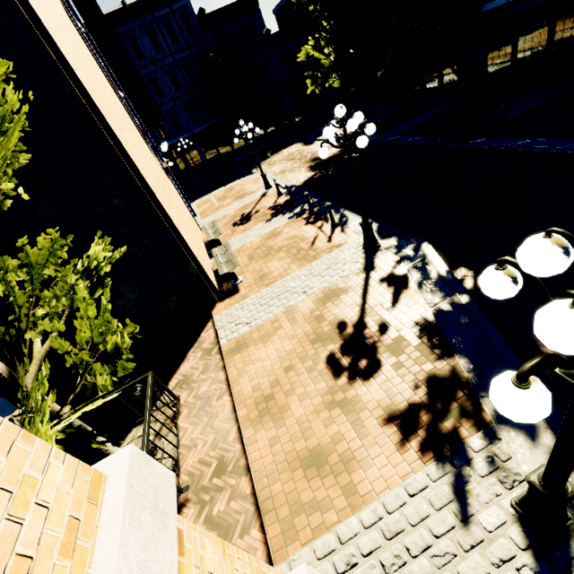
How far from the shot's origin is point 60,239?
415 cm

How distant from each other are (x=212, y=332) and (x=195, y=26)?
30.6 metres

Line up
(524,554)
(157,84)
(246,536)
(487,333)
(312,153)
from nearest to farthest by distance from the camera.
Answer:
1. (524,554)
2. (246,536)
3. (487,333)
4. (312,153)
5. (157,84)

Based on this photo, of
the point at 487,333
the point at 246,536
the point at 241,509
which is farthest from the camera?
the point at 487,333

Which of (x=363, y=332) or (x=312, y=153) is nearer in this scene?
(x=363, y=332)

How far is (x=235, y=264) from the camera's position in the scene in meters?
9.32

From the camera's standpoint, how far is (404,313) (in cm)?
599

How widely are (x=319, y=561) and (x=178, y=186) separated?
17364mm

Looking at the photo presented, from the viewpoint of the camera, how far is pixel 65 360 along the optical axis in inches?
324

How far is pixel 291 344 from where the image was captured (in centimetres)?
648

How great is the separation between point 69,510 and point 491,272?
2570mm

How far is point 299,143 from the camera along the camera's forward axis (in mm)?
24203

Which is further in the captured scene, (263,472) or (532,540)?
(263,472)

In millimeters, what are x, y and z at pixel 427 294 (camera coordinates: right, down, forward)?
(2997, 163, 6129)

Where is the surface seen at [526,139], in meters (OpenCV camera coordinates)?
(8.22, -5.08, 9.88)

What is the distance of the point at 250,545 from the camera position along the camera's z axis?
3.99 metres

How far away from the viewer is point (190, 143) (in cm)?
2681

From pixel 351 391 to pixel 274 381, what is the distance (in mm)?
1589

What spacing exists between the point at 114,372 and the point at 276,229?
9.19 meters

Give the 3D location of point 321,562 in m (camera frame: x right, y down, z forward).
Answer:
(0.42, 3.34, 3.48)

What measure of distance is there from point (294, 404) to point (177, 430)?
244 cm

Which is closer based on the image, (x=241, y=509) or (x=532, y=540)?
(x=532, y=540)

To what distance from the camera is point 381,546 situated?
11.1ft
